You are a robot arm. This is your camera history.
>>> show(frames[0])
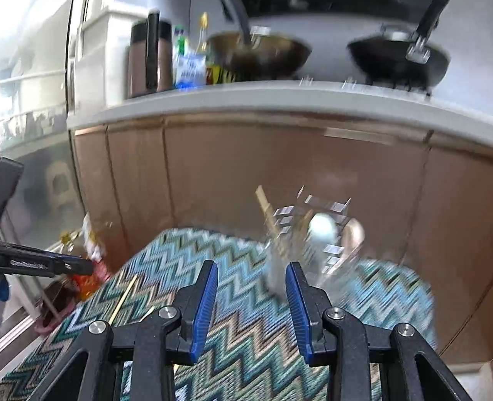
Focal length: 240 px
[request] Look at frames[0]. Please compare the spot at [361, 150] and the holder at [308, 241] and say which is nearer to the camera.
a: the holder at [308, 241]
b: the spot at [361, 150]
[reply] a
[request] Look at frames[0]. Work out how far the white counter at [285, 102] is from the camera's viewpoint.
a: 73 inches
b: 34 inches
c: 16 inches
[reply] c
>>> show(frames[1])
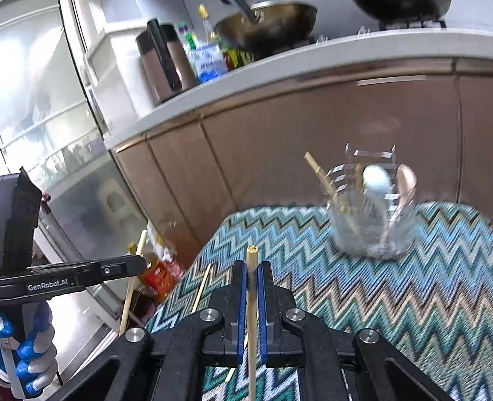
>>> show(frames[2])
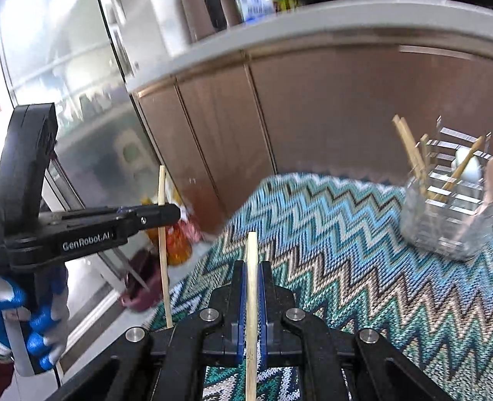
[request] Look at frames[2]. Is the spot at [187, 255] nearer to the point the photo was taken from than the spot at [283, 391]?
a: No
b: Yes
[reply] a
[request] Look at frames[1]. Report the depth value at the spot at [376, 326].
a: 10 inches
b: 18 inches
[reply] a
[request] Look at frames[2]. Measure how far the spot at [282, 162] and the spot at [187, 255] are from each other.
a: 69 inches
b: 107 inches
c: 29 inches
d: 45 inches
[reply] c
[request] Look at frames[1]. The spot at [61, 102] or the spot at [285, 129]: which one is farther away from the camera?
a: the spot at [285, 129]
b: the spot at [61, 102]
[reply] b
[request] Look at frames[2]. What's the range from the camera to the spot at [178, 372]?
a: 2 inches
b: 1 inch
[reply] a
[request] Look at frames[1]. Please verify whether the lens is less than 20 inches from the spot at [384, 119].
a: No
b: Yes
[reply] b
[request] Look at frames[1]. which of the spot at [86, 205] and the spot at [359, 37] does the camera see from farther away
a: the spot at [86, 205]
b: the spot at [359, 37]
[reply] a
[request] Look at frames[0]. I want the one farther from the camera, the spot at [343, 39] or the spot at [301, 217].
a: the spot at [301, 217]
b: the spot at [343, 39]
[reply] b
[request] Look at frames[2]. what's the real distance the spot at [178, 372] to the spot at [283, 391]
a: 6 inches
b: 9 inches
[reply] b
